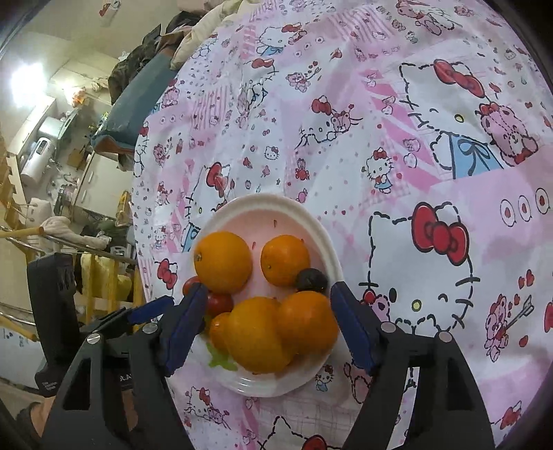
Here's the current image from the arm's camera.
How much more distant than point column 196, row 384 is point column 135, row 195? approx. 0.180 m
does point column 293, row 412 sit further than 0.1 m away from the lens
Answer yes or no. yes
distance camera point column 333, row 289 approx. 0.110 m
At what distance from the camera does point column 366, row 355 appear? approx. 0.066 m
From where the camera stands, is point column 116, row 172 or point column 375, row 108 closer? point column 375, row 108
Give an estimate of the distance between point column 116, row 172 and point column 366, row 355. approx. 2.789 m
